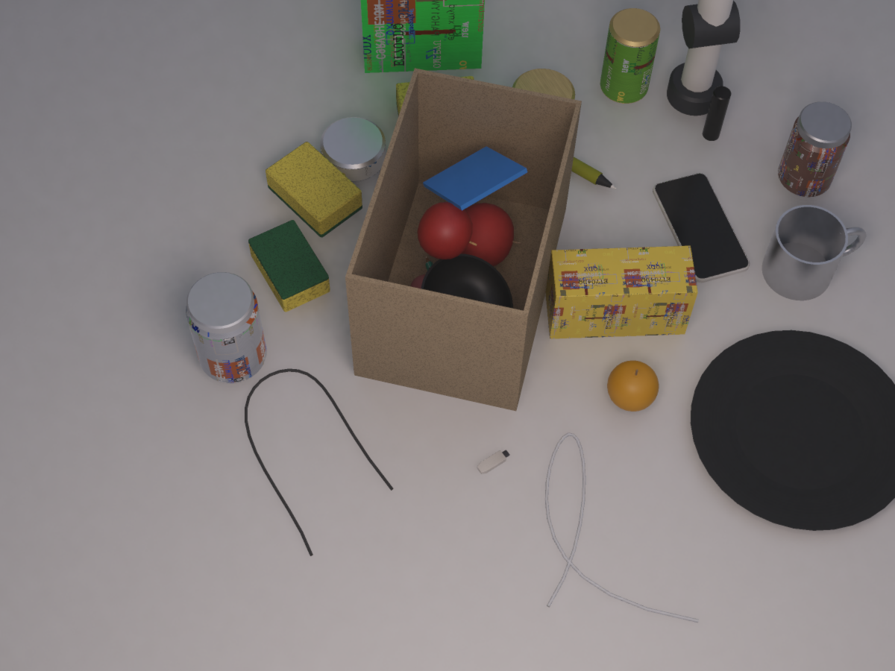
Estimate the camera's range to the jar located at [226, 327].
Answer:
1.60 meters
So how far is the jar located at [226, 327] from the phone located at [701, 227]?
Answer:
0.63 meters
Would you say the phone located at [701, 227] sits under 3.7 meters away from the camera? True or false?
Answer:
True
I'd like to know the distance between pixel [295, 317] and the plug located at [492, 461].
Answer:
0.31 meters
